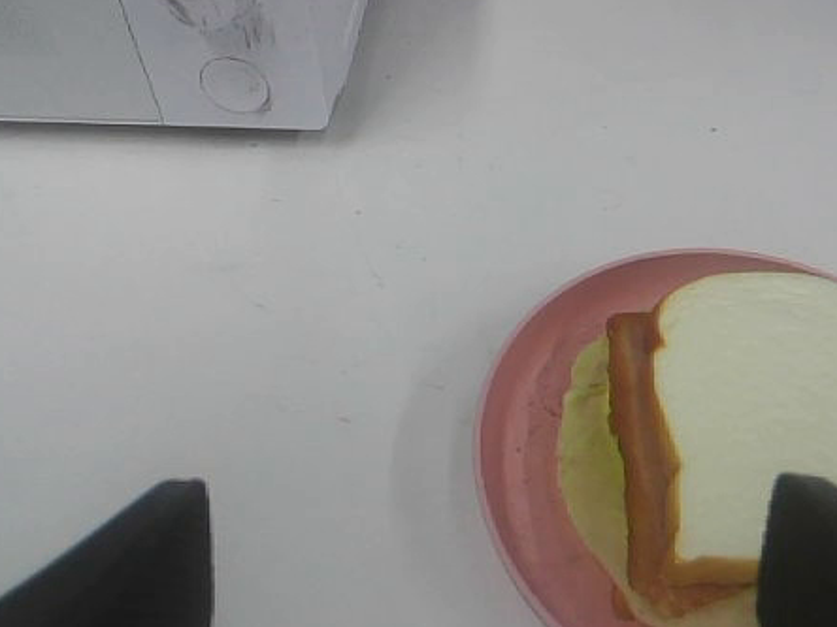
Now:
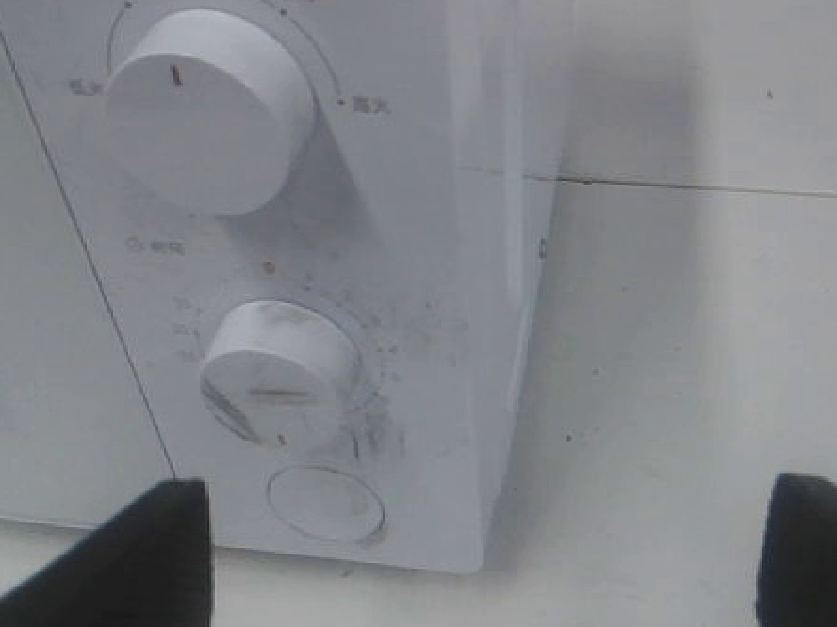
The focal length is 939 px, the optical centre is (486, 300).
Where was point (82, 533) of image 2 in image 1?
[90, 135]
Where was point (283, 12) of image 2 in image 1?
out of view
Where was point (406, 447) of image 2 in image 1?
[275, 38]
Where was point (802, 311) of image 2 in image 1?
[543, 4]
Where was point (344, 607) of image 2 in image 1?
[253, 160]
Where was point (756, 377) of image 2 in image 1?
[508, 41]
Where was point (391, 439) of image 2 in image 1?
[266, 33]
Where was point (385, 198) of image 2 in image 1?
out of view
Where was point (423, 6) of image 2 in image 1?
out of view
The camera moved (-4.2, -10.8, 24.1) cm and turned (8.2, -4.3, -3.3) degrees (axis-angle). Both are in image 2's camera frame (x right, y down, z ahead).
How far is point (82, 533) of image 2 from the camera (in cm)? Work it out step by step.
Same point in image 1: (90, 135)
Lens distortion: small
With the camera's turn undone = (90, 135) rotated by (-8.2, 4.3, 3.3) degrees = (182, 254)
Disparity in y = 254 − 533 = -279 px
Pixels from centre = 254 − 300 = -46 px
Depth = (focal length × move down − pixels from centre × move ahead) ÷ disparity = (939 × (-10.8) − (-46) × 24.1) ÷ (-279) = (-10141.2 − (-1108.6)) ÷ (-279) = -9032.6 ÷ (-279) = 32.4 cm
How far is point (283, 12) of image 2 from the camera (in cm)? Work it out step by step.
Same point in image 1: out of view, so can't triangulate
Estimated depth ≈ 17.9 cm
